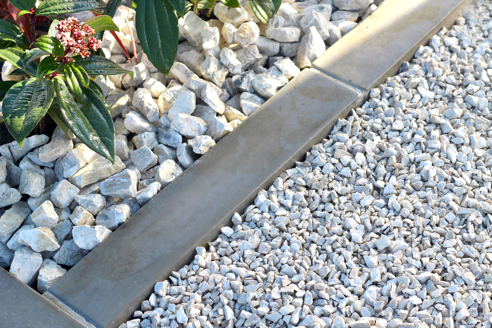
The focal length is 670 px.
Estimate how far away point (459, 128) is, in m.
0.91
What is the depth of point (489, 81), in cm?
98.8
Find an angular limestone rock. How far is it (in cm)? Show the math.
Pixel: (96, 171)
Edges: (70, 181), (122, 161)
Apparent size = sqrt((122 - 70)^2 + (181 - 161)^2) = 56 px
Physical size ≈ 7.0 cm
Depth = focal length * physical size / apparent size = 670 * 7.0 / 56 = 83.8 cm
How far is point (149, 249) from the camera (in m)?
0.79
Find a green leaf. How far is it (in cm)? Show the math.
Pixel: (87, 119)
Edges: (55, 76), (114, 160)
Apparent size = sqrt((114 - 55)^2 + (160 - 76)^2) = 103 px
Physical size ≈ 12.0 cm
Depth = focal length * physical size / apparent size = 670 * 12.0 / 103 = 78.1 cm
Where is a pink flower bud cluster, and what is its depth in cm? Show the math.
Pixel: (77, 37)
Edges: (57, 23), (96, 49)
Apparent size = sqrt((96 - 57)^2 + (49 - 23)^2) = 47 px
Physical size ≈ 5.3 cm
Depth = focal length * physical size / apparent size = 670 * 5.3 / 47 = 75.6 cm
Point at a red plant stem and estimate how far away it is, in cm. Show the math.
Pixel: (132, 41)
Edges: (126, 16), (137, 63)
Apparent size = sqrt((137 - 126)^2 + (63 - 16)^2) = 48 px
Physical size ≈ 7.0 cm
Depth = focal length * physical size / apparent size = 670 * 7.0 / 48 = 97.7 cm
